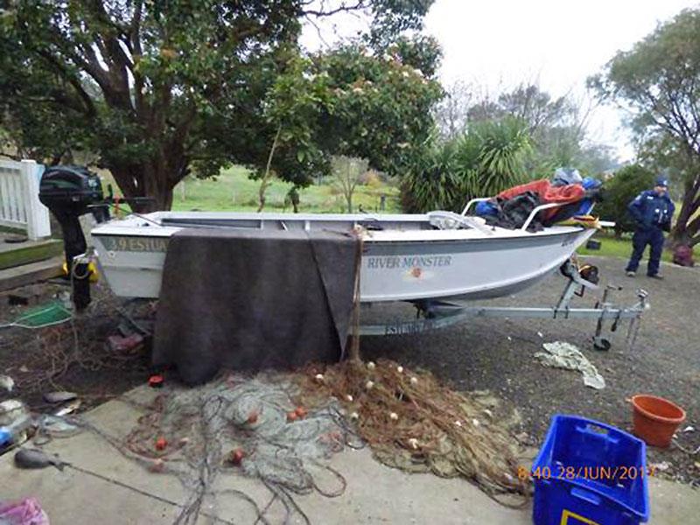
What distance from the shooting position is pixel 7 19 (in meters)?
4.46

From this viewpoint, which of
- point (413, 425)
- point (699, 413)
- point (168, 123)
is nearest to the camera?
point (413, 425)

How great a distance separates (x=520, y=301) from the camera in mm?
5625

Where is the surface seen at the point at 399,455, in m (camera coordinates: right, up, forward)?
(0.25, -0.99, 2.42)

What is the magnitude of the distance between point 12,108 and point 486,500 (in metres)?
6.59

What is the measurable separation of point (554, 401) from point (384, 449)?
1.38m

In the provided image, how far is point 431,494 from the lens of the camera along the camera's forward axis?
216cm

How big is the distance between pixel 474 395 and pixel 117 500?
2.18m

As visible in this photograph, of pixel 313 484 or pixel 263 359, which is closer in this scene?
pixel 313 484

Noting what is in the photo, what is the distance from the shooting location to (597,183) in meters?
3.70

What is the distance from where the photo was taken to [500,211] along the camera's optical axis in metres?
3.94

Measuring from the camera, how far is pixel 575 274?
3.87 metres

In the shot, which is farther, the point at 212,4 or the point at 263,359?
the point at 212,4

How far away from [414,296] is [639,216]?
5569 millimetres

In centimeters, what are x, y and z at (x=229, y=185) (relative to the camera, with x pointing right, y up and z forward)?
(-564, 363, 2200)

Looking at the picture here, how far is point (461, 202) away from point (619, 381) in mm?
5029

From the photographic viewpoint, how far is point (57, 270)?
484 cm

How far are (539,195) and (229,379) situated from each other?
9.21 feet

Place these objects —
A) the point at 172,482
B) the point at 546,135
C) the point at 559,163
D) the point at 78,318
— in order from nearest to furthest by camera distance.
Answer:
the point at 172,482
the point at 78,318
the point at 559,163
the point at 546,135

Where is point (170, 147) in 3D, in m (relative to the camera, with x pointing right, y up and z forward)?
(-2.58, 1.65, 6.73)

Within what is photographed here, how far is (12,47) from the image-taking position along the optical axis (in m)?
4.86

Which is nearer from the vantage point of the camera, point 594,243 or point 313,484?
point 313,484

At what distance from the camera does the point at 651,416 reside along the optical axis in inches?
103
